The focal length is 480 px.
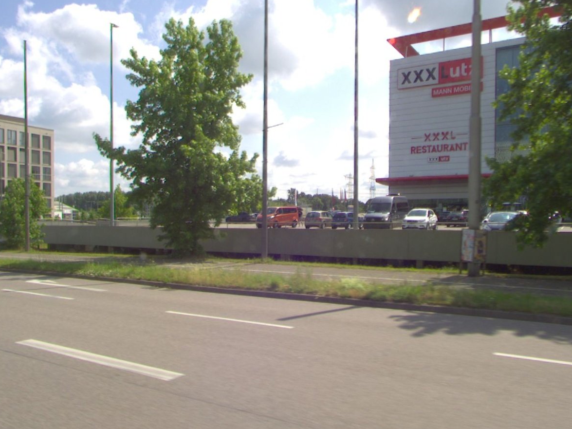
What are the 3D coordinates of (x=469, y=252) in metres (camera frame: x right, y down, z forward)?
(5.08, 1.02, 13.19)

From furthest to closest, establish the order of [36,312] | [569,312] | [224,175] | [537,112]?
[224,175] → [537,112] → [36,312] → [569,312]

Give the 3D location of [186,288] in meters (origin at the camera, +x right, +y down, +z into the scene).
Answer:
(-2.62, 1.87, 12.53)

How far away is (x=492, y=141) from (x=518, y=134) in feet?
192

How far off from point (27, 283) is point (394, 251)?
1434 cm

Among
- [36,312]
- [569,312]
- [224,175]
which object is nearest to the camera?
[569,312]

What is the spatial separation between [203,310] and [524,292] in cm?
691

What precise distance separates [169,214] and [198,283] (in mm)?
8254

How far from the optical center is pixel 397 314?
28.7 feet

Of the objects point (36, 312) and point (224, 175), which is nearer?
point (36, 312)

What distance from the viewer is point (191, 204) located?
20.8 metres

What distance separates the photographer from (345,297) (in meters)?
10.2

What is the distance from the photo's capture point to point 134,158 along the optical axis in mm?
18847

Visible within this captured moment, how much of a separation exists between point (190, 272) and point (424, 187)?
64.7 m

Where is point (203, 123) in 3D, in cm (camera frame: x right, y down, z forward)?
(-356, -374, 2068)

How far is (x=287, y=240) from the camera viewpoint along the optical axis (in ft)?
79.2

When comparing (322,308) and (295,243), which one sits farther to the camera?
(295,243)

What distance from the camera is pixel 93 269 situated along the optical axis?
15.2 meters

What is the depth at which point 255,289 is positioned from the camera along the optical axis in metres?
11.5

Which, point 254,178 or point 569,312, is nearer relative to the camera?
point 569,312

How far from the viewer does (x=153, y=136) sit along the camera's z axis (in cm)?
2111

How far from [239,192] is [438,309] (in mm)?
11913

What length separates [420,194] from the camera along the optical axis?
73284 millimetres
